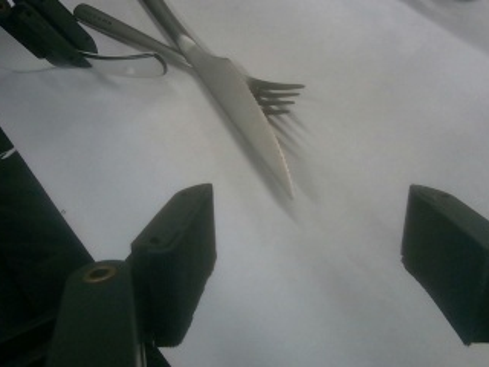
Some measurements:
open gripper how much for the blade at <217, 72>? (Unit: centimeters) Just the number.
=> 1.7
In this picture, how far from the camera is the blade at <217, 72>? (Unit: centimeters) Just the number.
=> 19.7
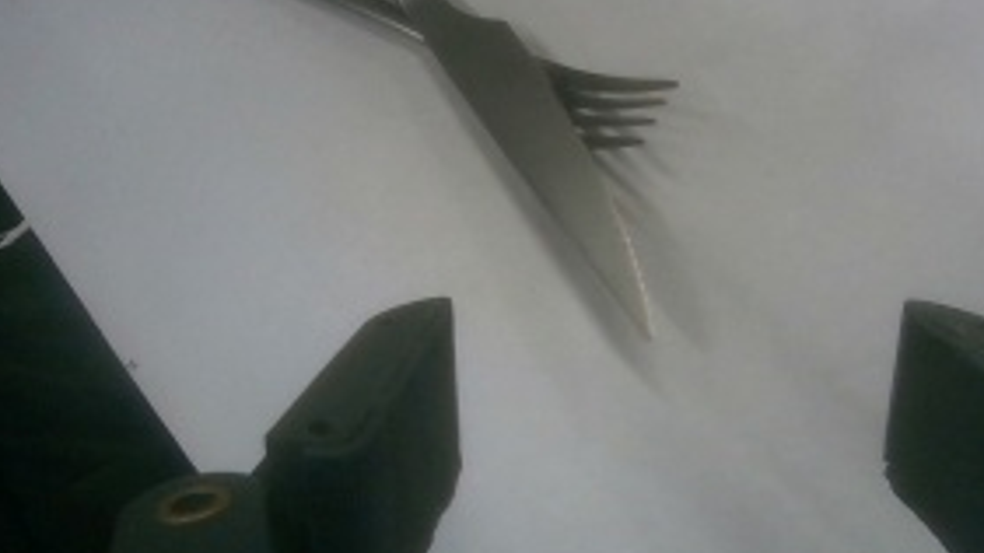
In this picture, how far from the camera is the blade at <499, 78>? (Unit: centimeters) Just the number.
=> 19.6
